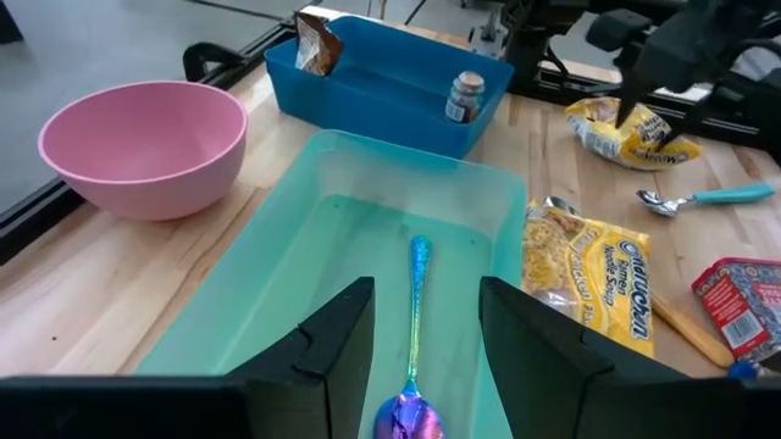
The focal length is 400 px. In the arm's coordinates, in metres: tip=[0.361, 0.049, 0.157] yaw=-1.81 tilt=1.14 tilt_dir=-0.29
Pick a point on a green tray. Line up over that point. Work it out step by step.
Green tray: at (330, 255)
Spot straight below the gripper: below the image
Offset right in the image ~ -0.048 m
Offset up in the image ~ 0.155 m
Image right, in the arm's axes = (cos(yaw), sin(yaw)) = (cos(-1.81), sin(-1.81)) = (-0.237, -0.972)
Image up, in the arm's axes = (-sin(yaw), cos(yaw)) = (0.972, -0.237)
Move = offset right * image right + offset up * image up = -0.048 * (-0.237, -0.972) + 0.155 * (0.972, -0.237) = (0.162, 0.010) m
Target = tip + move = (0.361, 0.049) + (0.162, 0.010) = (0.523, 0.059) m
Length of the move = sqrt(0.162**2 + 0.010**2) = 0.162 m
Lined up already (within 0.02 m)? 0.162 >= 0.02, so no
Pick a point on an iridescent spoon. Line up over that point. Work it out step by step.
Iridescent spoon: at (416, 354)
Spot straight below the gripper: below the image
Offset right in the image ~ 0.022 m
Offset up in the image ~ 0.069 m
Image right, in the arm's axes = (cos(yaw), sin(yaw)) = (cos(-1.81), sin(-1.81)) = (-0.237, -0.972)
Image up, in the arm's axes = (-sin(yaw), cos(yaw)) = (0.972, -0.237)
Move = offset right * image right + offset up * image up = 0.022 * (-0.237, -0.972) + 0.069 * (0.972, -0.237) = (0.062, -0.038) m
Target = tip + move = (0.361, 0.049) + (0.062, -0.038) = (0.423, 0.011) m
Length of the move = sqrt(0.062**2 + (-0.038)**2) = 0.073 m
Lined up already (within 0.02 m)? 0.073 >= 0.02, so no
